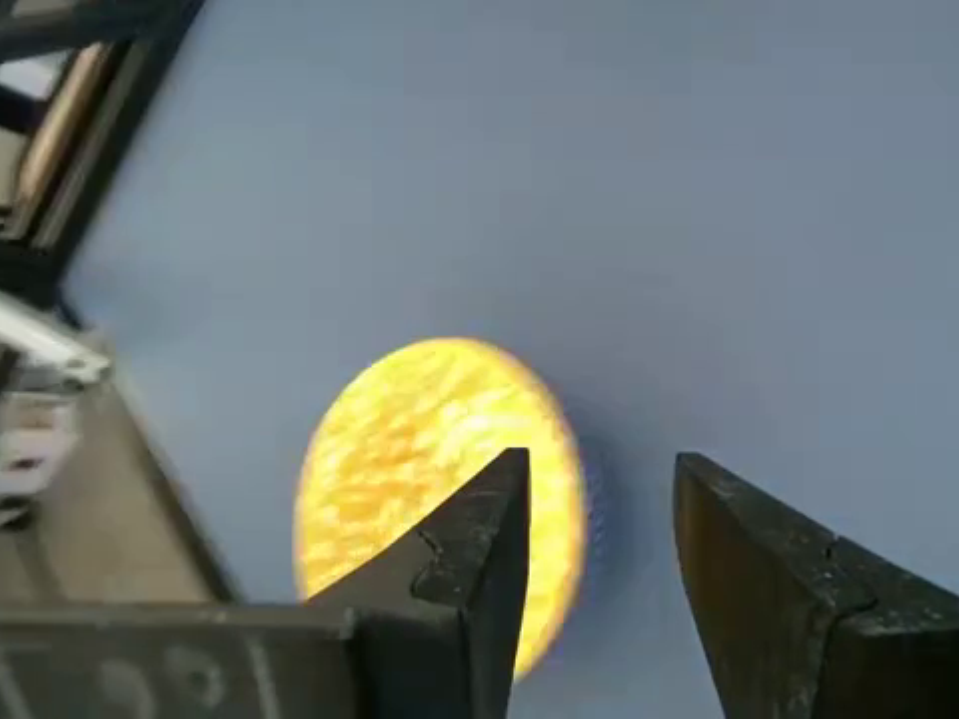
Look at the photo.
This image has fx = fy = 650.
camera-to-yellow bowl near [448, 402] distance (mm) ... 233
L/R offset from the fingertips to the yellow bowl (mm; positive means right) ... -42
